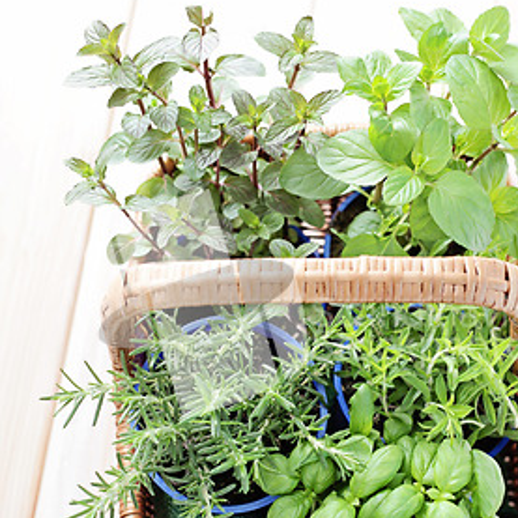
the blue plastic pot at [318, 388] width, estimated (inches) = 5.2
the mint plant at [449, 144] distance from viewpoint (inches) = 36.4
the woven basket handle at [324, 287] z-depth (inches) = 35.3
